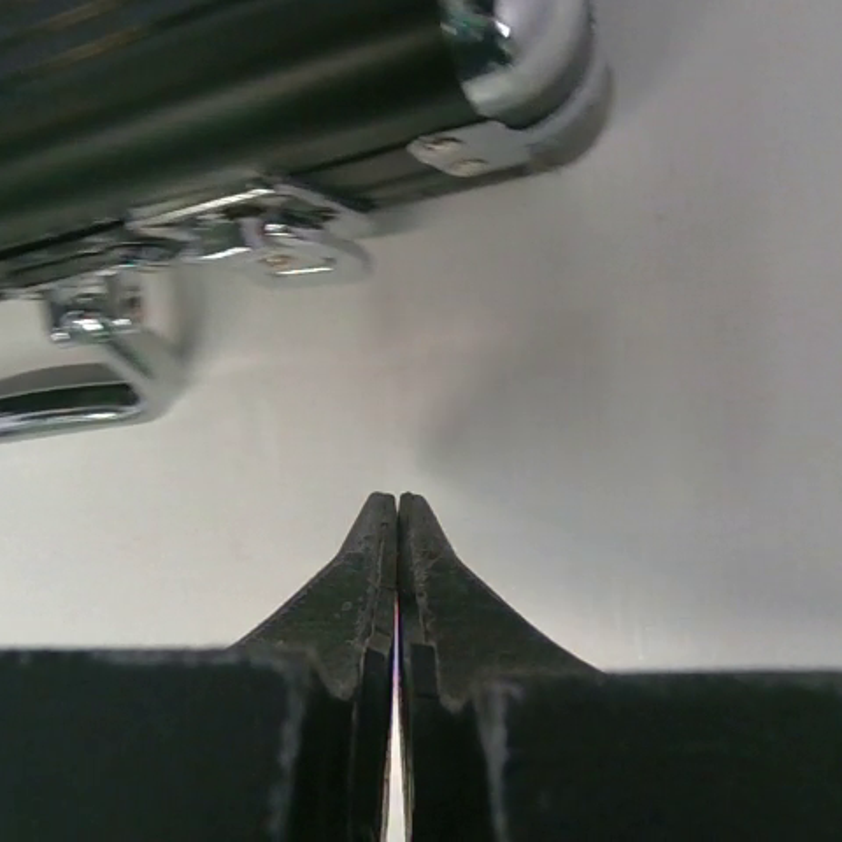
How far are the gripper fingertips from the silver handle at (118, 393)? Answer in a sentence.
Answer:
The gap from the gripper tips to the silver handle at (118, 393) is around 7.7 cm.
